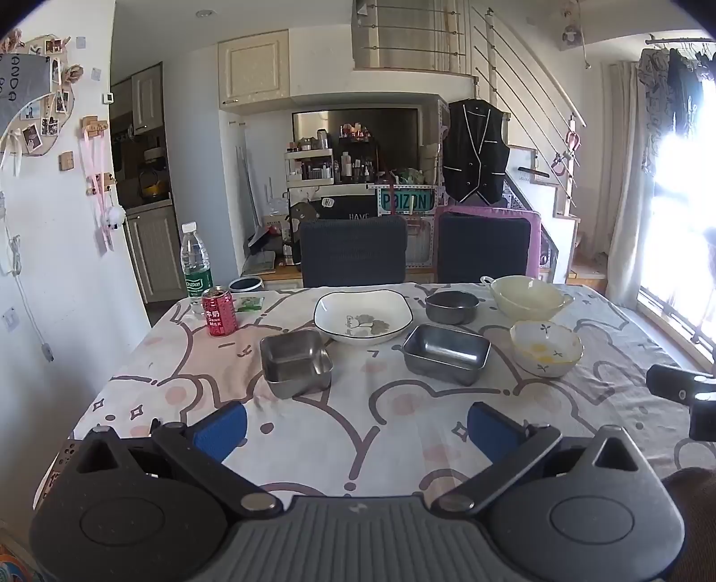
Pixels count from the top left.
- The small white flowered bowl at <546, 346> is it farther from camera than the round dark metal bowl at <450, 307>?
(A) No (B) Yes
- A
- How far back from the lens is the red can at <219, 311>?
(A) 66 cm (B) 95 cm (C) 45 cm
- A
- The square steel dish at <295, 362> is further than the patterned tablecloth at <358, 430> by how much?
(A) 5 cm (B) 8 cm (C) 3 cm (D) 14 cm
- D
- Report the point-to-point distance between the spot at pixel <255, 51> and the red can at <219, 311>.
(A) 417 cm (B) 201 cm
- B
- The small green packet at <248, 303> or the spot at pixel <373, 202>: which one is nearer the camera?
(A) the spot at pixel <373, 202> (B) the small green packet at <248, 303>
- B
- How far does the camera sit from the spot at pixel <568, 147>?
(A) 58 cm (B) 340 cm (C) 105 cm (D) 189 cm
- D
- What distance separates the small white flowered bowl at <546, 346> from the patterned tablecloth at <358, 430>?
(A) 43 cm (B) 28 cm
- A
